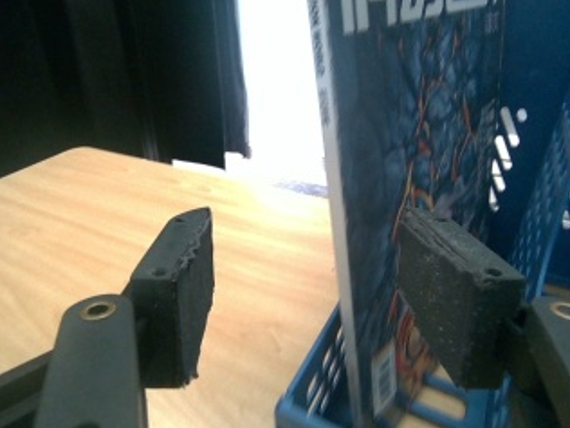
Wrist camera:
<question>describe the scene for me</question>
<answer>A magazine with a dark blue cover stands upright in a blue plastic basket on a light wood table, with a black gripper finger on either side of it. Behind the table there's a dark area on the left and a very bright, washed-out patch next to it.</answer>
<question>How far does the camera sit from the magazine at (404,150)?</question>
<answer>17.1 cm</answer>
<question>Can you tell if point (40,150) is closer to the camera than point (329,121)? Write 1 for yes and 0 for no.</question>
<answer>0</answer>
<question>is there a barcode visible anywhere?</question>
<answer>Yes, there's a barcode near the bottom of the magazine cover.</answer>
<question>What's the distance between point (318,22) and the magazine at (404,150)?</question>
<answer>7.5 cm</answer>
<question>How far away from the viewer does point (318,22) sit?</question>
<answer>11.7 cm</answer>
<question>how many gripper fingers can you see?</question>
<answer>Two gripper fingers.</answer>
